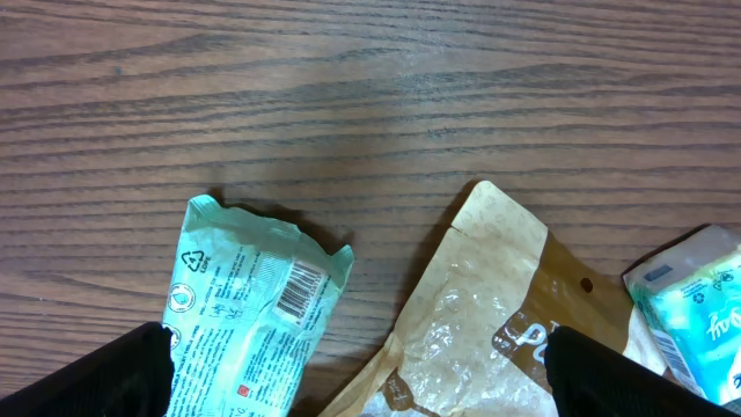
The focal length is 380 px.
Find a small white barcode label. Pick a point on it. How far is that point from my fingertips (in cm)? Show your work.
Where the fingertips would meet: pixel (366, 345), depth ≈ 9.5 cm
Small white barcode label: pixel (307, 276), depth ≈ 16.8 cm
Ahead = object depth - fingertip depth = 16.8 - 9.5 = 7.3 cm
Right of the fingertips ≈ -2.7 cm
Down from the fingertips ≈ -0.4 cm
Distance = √(ahead² + right² + down²) = √(7.3² + (-2.7)² + (-0.4)²) = 7.8 cm
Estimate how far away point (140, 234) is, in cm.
18.5
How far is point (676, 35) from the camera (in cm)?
16.7
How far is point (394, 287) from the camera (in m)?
0.193
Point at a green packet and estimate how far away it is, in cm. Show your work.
Location: (258, 279)
Edge pixels: (168, 299), (314, 348)
Size in the image = √((314 - 168)² + (348 - 299)²) = 154 px
Physical size ≈ 6.9 cm
Distance from the camera = focal length × physical size / size in the image = 380 × 6.9 / 154 = 17.0 cm
